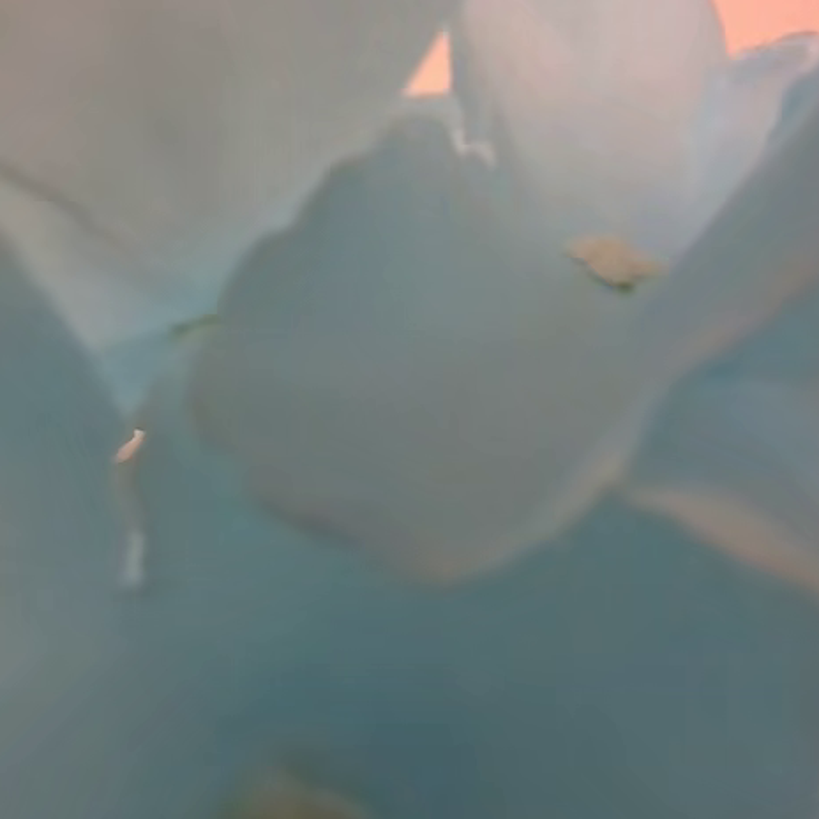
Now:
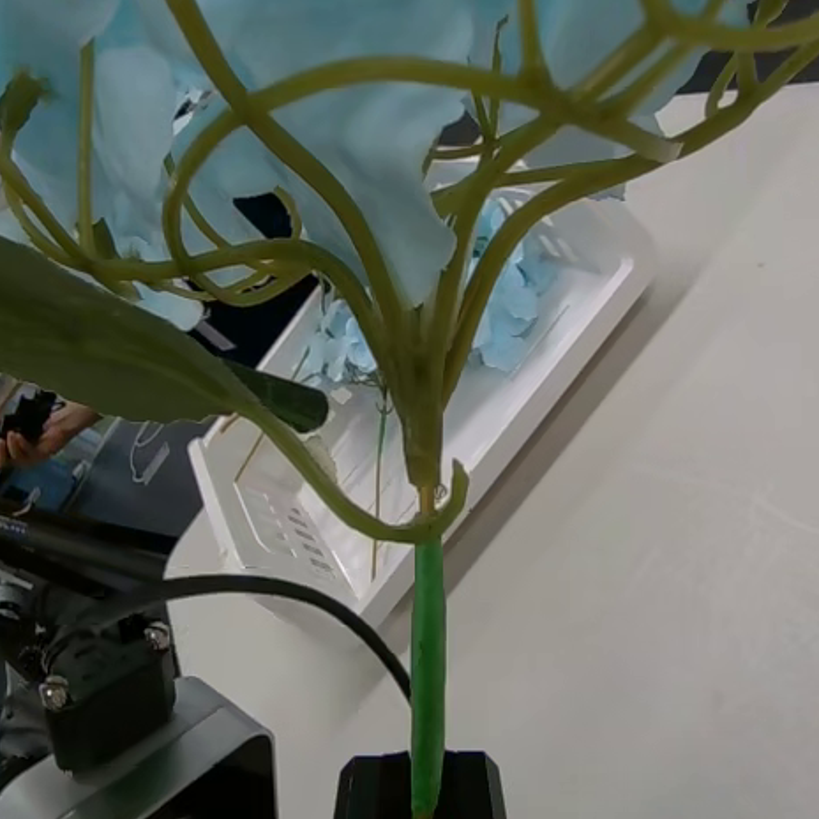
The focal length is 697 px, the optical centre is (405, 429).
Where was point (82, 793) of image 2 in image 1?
out of view
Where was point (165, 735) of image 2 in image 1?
out of view
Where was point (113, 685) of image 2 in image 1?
out of view
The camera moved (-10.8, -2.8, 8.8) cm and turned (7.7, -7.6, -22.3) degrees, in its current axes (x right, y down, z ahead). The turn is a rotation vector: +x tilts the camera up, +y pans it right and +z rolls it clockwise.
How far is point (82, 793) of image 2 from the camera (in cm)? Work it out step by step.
In image 1: out of view, so can't triangulate
Estimated depth ~ 12.0 cm
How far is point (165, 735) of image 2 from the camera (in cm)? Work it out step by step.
In image 1: out of view, so can't triangulate
Estimated depth ~ 13.2 cm
